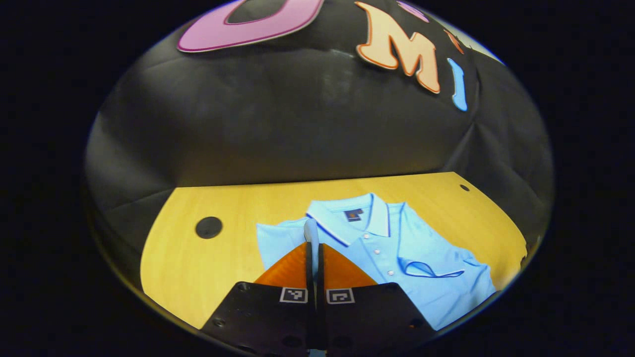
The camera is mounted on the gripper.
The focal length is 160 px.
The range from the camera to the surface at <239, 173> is 11.8 in.
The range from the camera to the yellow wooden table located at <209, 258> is 5.9 in.
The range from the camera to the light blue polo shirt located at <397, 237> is 8.9 in.
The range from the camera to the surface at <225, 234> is 7.6 in.
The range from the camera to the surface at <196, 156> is 9.9 in.
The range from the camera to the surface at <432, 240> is 8.2 in.
